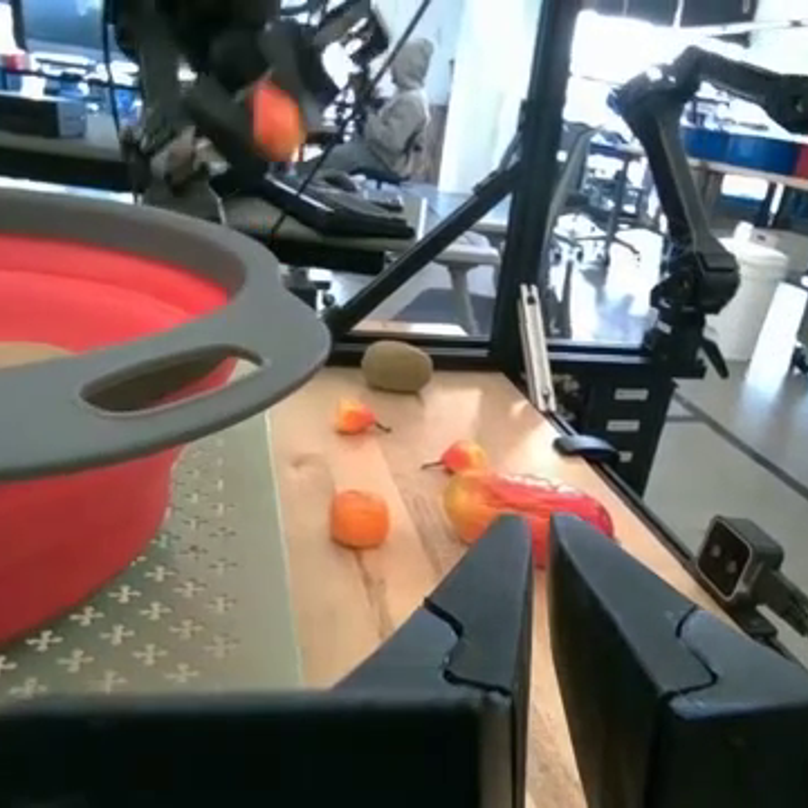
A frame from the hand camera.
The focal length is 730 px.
[request] A scanner reads this picture one horizontal line at a time, beginning with the top line. Which of the kiwi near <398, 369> or the fruit near <357, 508> does it reach first?
[reply] the kiwi
[request] Someone ordered these by distance from the lens, farthest first: the fruit near <357, 508>, then the kiwi. Is that correct or wrong?
[reply] wrong
